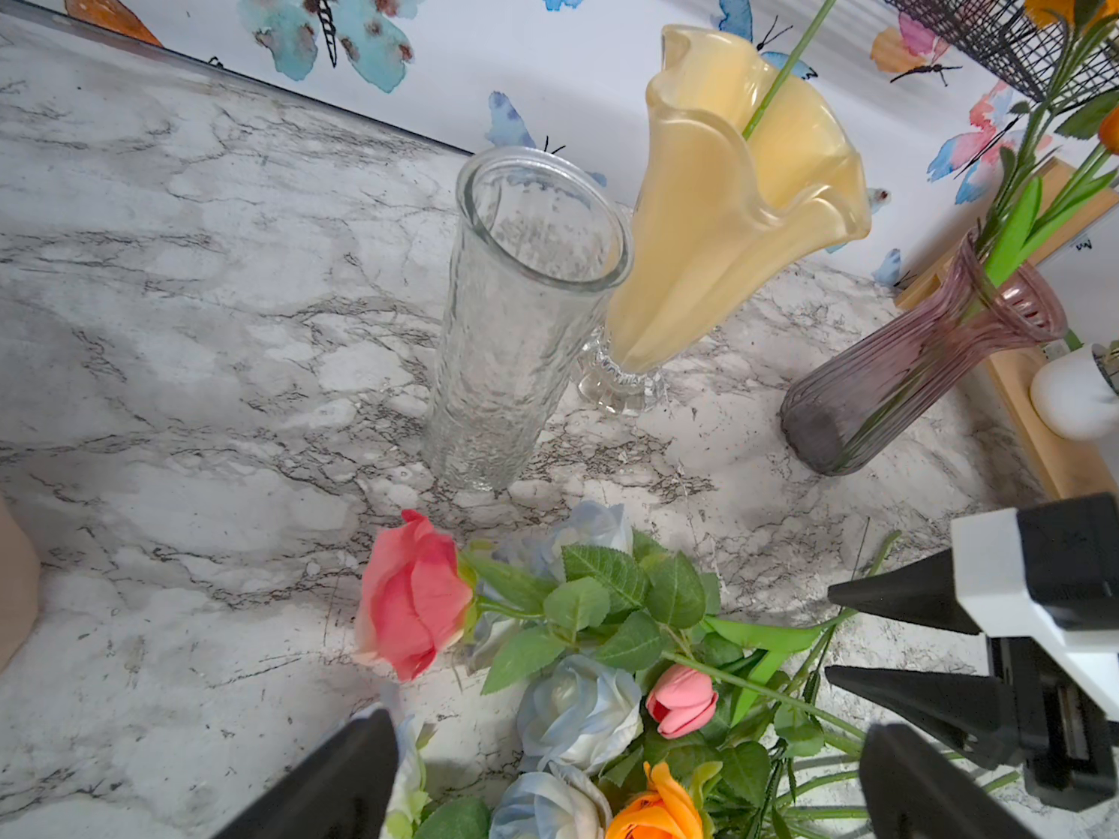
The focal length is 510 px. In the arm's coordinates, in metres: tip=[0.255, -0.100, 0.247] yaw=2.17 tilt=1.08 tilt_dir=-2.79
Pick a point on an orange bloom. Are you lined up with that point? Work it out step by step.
Orange bloom: pixel (657, 830)
Where the gripper would land if it went straight down: (450, 777)
Offset right in the image ≈ 0.085 m
Offset up in the image ≈ -0.021 m
Image right, in the arm's axes = (cos(yaw), sin(yaw)) = (cos(2.17), sin(2.17)) = (-0.564, 0.826)
Image up, in the arm's axes = (-sin(yaw), cos(yaw)) = (-0.826, -0.564)
Move = offset right × image right + offset up × image up = 0.085 × (-0.564, 0.826) + (-0.021) × (-0.826, -0.564) = (-0.031, 0.082) m
Goal = tip + move = (0.255, -0.100) + (-0.031, 0.082) = (0.224, -0.018) m
Distance to move = √((-0.031)² + 0.082²) = 0.088 m
Lined up (within 0.02 m)? 0.088 ≥ 0.02, so no
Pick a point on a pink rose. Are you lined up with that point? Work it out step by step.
Pink rose: pixel (412, 586)
Where the gripper would land if it went straight down: (450, 777)
Offset right in the image ≈ -0.041 m
Offset up in the image ≈ 0.063 m
Image right, in the arm's axes = (cos(yaw), sin(yaw)) = (cos(2.17), sin(2.17)) = (-0.564, 0.826)
Image up, in the arm's axes = (-sin(yaw), cos(yaw)) = (-0.826, -0.564)
Move = offset right × image right + offset up × image up = -0.041 × (-0.564, 0.826) + 0.063 × (-0.826, -0.564) = (-0.029, -0.069) m
Goal = tip + move = (0.255, -0.100) + (-0.029, -0.069) = (0.226, -0.169) m
Distance to move = √((-0.029)² + (-0.069)²) = 0.075 m
Lined up (within 0.02 m)? 0.075 ≥ 0.02, so no
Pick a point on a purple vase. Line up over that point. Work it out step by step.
Purple vase: pixel (852, 404)
Where the gripper would land if it went straight down: (450, 777)
Offset right in the image ≈ 0.272 m
Offset up in the image ≈ 0.257 m
Image right, in the arm's axes = (cos(yaw), sin(yaw)) = (cos(2.17), sin(2.17)) = (-0.564, 0.826)
Image up, in the arm's axes = (-sin(yaw), cos(yaw)) = (-0.826, -0.564)
Move = offset right × image right + offset up × image up = 0.272 × (-0.564, 0.826) + 0.257 × (-0.826, -0.564) = (-0.366, 0.080) m
Goal = tip + move = (0.255, -0.100) + (-0.366, 0.080) = (-0.111, -0.020) m
Distance to move = √((-0.366)² + 0.080²) = 0.375 m
Lined up to begin with (within 0.02 m)? 0.375 ≥ 0.02, so no
